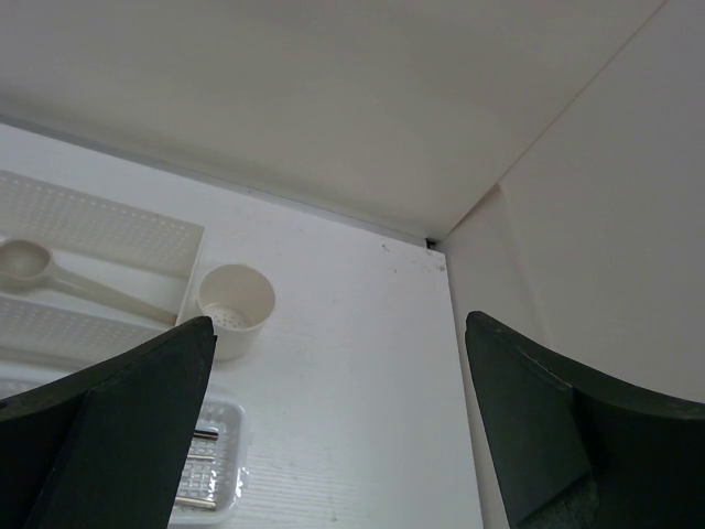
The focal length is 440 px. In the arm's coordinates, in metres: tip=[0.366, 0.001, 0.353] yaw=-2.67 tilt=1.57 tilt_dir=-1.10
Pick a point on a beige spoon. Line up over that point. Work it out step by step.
Beige spoon: at (28, 265)
Where the gripper would land: (205, 507)
Offset right in the picture ≈ -0.213 m
Offset up in the picture ≈ 0.190 m
Picture right, in the arm's axes = (cos(yaw), sin(yaw)) = (cos(-2.67), sin(-2.67)) = (-0.891, -0.454)
Picture up, in the arm's axes = (-sin(yaw), cos(yaw)) = (0.454, -0.891)
Move = offset right × picture right + offset up × picture up = -0.213 × (-0.891, -0.454) + 0.190 × (0.454, -0.891) = (0.276, -0.073) m
Target = tip + move = (0.366, 0.001) + (0.276, -0.073) = (0.642, -0.072) m
Distance to move = √(0.276² + (-0.073)²) = 0.285 m
Lined up to begin with (within 0.02 m)? 0.285 ≥ 0.02, so no
